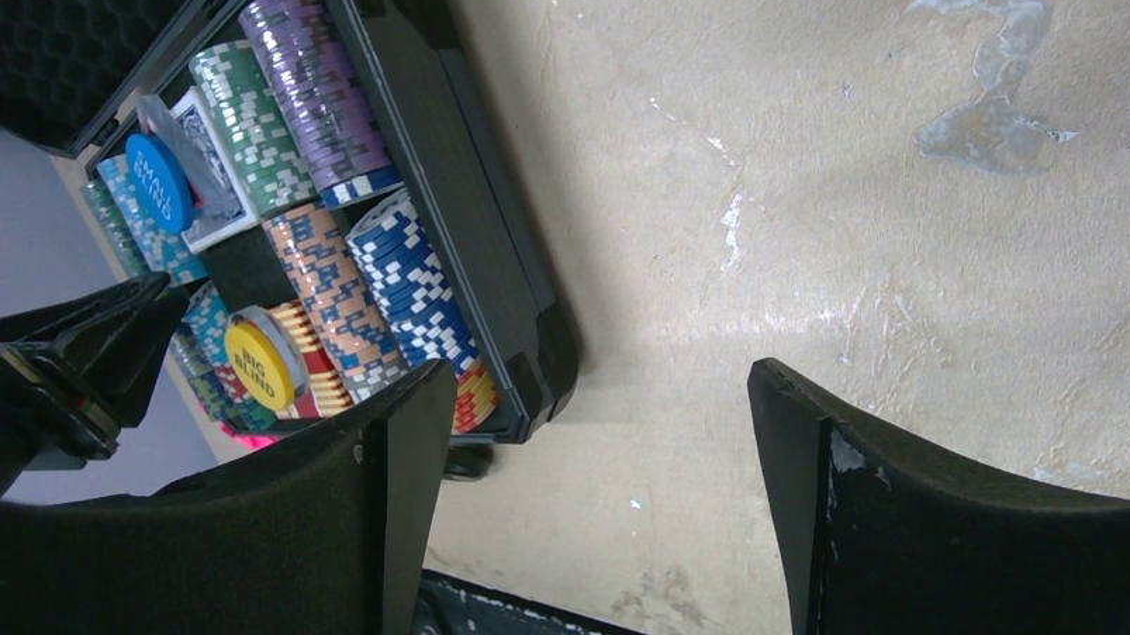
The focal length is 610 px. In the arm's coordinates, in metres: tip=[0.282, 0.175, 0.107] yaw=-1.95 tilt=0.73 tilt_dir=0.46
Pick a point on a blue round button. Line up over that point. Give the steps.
Blue round button: at (155, 171)
Where the gripper would land: (751, 255)
Error right in the picture ≈ -0.272 m
Error up in the picture ≈ 0.012 m
Picture right, in the arm's axes = (cos(yaw), sin(yaw)) = (cos(-1.95), sin(-1.95)) = (-0.370, -0.929)
Picture up, in the arm's axes = (-sin(yaw), cos(yaw)) = (0.929, -0.370)
Move = error right × picture right + error up × picture up = -0.272 × (-0.370, -0.929) + 0.012 × (0.929, -0.370) = (0.112, 0.248) m
Goal = tip + move = (0.282, 0.175) + (0.112, 0.248) = (0.394, 0.423) m
Distance to move = √(0.112² + 0.248²) = 0.272 m
Lined up before the move (within 0.02 m)? 0.272 ≥ 0.02, so no
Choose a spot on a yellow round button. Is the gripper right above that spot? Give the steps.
Yellow round button: at (259, 363)
Where the gripper would land: (751, 255)
Error right in the picture ≈ -0.225 m
Error up in the picture ≈ -0.081 m
Picture right, in the arm's axes = (cos(yaw), sin(yaw)) = (cos(-1.95), sin(-1.95)) = (-0.370, -0.929)
Picture up, in the arm's axes = (-sin(yaw), cos(yaw)) = (0.929, -0.370)
Move = error right × picture right + error up × picture up = -0.225 × (-0.370, -0.929) + (-0.081) × (0.929, -0.370) = (0.008, 0.239) m
Goal = tip + move = (0.282, 0.175) + (0.008, 0.239) = (0.290, 0.414) m
Distance to move = √(0.008² + 0.239²) = 0.239 m
Lined up (within 0.02 m)? 0.239 ≥ 0.02, so no
